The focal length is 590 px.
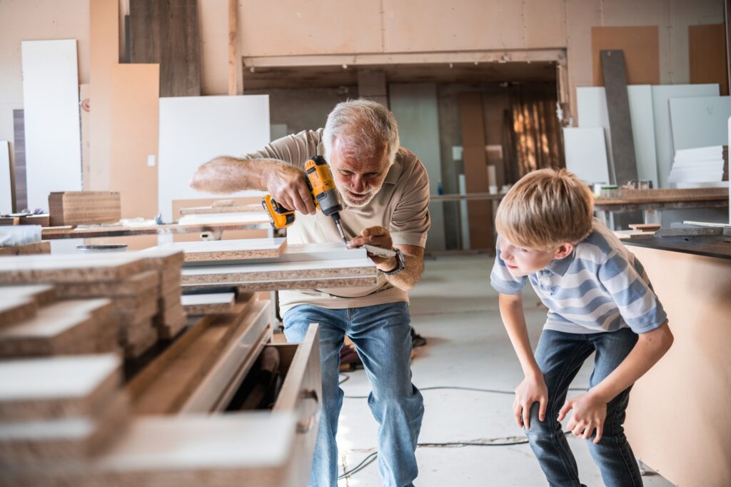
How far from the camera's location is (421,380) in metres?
3.51

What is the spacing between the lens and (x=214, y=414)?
79 cm

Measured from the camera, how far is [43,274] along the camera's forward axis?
2.31 ft

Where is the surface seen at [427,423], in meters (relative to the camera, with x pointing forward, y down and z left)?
(2.88, 0.88, -0.30)

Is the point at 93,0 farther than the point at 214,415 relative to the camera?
Yes

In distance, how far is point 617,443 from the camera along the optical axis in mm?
1634

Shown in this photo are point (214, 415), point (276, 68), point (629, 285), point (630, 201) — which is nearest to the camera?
point (214, 415)

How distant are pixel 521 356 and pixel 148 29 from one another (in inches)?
232

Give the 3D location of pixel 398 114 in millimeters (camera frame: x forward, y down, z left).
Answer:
(9922, -2162, -557)

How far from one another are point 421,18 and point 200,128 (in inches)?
106

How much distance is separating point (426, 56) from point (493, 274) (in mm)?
5320

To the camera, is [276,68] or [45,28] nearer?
[45,28]

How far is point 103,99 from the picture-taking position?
20.2 ft

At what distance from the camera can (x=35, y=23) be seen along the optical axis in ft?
20.8

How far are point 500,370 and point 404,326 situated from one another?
73.3 inches

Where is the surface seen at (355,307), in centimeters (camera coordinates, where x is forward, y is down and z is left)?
(196, 21, 3)

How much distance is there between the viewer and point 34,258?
36.6 inches

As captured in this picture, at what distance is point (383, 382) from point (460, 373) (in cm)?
184

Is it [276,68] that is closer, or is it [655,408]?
[655,408]

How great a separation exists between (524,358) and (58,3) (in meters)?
6.63

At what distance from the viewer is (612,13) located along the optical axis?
6793 mm

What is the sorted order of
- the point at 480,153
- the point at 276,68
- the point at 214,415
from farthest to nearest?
the point at 480,153, the point at 276,68, the point at 214,415

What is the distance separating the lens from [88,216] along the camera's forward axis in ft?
14.2
